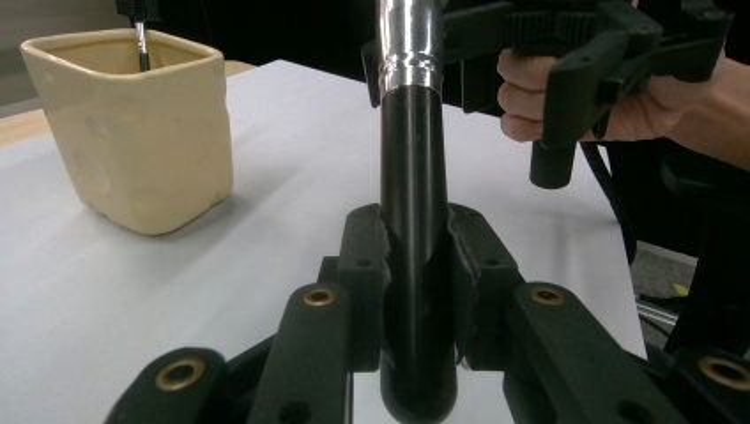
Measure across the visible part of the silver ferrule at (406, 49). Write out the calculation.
True size ≈ 1.4 cm
Edge pixels: (381, 49), (441, 49)
Size in the image = 441 - 381 = 60 px
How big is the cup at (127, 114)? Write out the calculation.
True size ≈ 13.2 cm
Edge pixels: (120, 31), (138, 231)
Size in the image = √((138 - 120)² + (231 - 31)²) = 201 px
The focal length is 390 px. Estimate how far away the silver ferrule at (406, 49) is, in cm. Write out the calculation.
Distance from the camera = focal length × true size / size in the image = 390 × 1.4 / 60 = 9.1 cm
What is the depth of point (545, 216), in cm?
35.0
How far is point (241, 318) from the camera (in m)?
0.214
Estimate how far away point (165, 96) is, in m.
0.208
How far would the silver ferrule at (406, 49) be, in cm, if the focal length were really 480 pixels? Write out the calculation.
Distance from the camera = focal length × true size / size in the image = 480 × 1.4 / 60 = 11.2 cm
